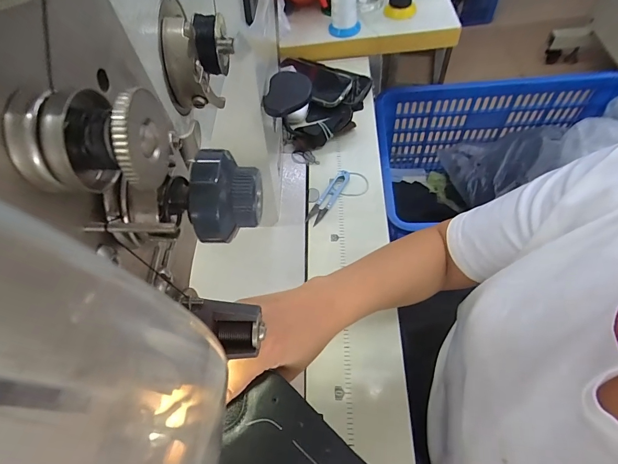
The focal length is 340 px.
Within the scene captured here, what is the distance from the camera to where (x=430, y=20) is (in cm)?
69.9

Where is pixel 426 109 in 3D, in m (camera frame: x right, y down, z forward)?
(0.301, -0.316, 0.888)

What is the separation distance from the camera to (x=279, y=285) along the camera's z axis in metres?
0.45

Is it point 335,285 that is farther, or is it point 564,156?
point 564,156

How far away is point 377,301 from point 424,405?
225mm

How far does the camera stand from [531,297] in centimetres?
27.4

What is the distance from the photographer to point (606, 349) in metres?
0.21

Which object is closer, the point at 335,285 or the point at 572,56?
the point at 335,285

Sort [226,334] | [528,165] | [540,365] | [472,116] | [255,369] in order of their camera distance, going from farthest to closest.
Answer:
[472,116] → [528,165] → [540,365] → [255,369] → [226,334]

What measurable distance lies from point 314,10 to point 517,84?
1.708ft

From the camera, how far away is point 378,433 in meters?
0.37

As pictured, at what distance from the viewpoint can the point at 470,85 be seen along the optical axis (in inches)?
32.70

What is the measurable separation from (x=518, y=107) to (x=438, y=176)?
10.81 inches

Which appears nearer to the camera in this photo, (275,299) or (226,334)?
(226,334)

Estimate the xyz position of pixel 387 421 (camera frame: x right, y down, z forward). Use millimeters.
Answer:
(85, 206, 374)

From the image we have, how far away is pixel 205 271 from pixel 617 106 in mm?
909

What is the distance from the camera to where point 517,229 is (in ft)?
0.97

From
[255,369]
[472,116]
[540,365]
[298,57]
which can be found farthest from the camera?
[472,116]

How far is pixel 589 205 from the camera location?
23.8 cm

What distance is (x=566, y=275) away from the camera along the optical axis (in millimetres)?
251

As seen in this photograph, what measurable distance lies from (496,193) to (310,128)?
0.49 m

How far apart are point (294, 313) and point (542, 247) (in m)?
0.20

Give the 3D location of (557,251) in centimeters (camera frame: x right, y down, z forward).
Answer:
(18.7, 1.4, 26.0)
